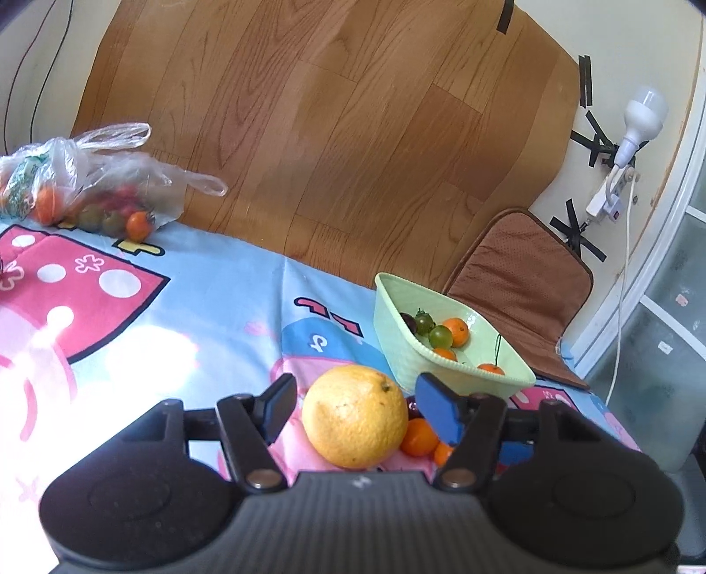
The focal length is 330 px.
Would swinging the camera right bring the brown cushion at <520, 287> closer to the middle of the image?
Yes.

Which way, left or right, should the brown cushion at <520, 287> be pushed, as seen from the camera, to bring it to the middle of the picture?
Left.

